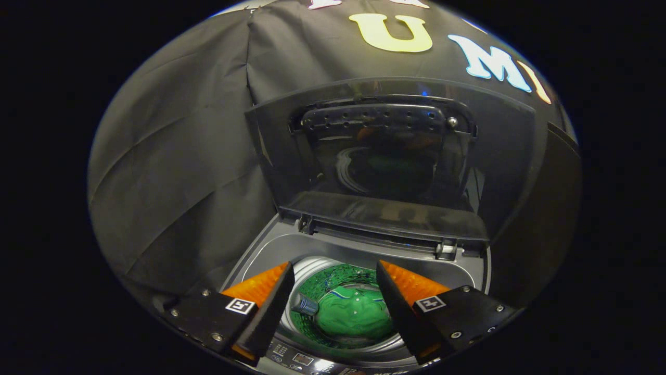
Prompt: Tell me if the washing machine at [259, 245] is beyond 19 cm from the camera. Reply YES or NO.
Response: YES

Prompt: What depth would a depth sensor at the camera report for the surface at [401, 168]? Reply in plain English.
Response: The depth is 18.7 cm.

Prompt: What's the as-the-crow-flies distance from the surface at [421, 96] to the washing machine at [259, 245]? Reply in plain English.
Response: They're about 33.7 cm apart.

Prompt: Could you estimate how far the surface at [219, 224] is from the camera? Reply in plain English.
Response: 56.4 cm, roughly.

Prompt: Let me know the depth of the surface at [306, 178]. Reply in plain English.
Response: Estimated at 25.7 cm.

Prompt: does the camera sit more than 6 cm from the surface at [421, 96]
Reply YES or NO.
Response: YES

Prompt: distance camera the surface at [260, 211]
Reply in plain English.
Response: Approximately 70.7 cm.

